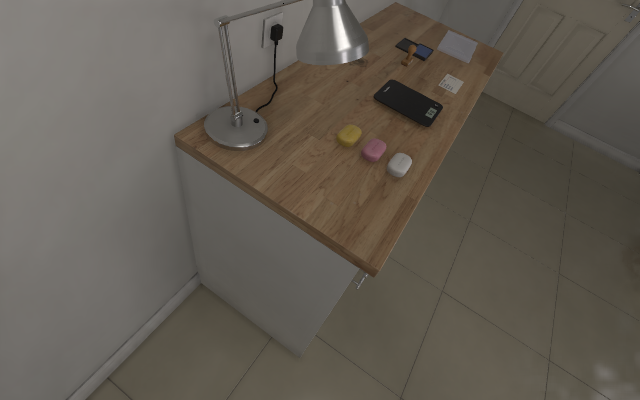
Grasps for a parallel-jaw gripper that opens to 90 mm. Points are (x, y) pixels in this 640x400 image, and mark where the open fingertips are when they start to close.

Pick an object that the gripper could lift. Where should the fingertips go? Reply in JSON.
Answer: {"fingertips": [[337, 132], [358, 144]]}

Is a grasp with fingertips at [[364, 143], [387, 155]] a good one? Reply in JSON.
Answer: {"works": true}

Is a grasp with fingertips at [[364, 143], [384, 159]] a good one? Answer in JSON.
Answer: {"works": true}

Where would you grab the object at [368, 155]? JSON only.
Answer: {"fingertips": [[362, 146], [383, 159]]}

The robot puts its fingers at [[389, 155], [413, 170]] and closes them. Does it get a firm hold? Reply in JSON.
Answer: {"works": true}

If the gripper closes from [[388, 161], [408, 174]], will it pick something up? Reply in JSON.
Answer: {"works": true}

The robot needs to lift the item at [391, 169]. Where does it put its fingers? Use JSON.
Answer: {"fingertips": [[386, 160], [410, 173]]}

